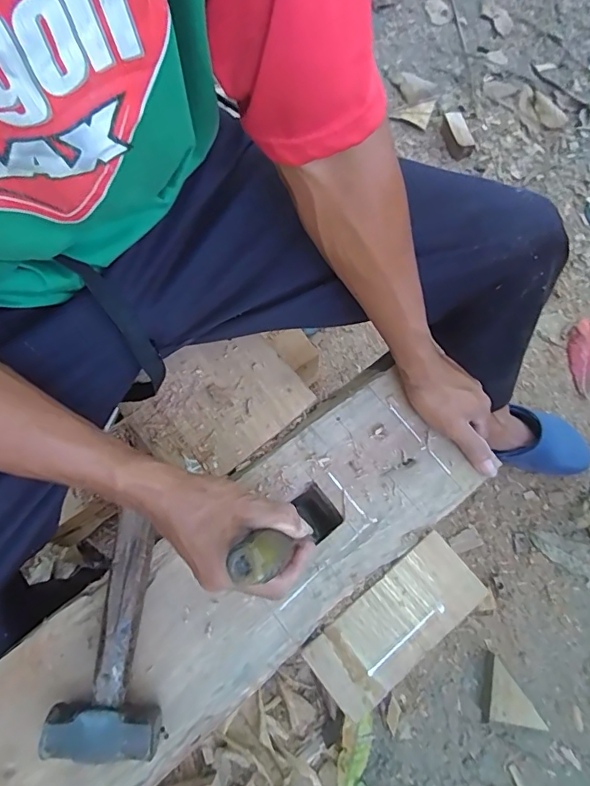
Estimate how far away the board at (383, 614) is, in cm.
44.5
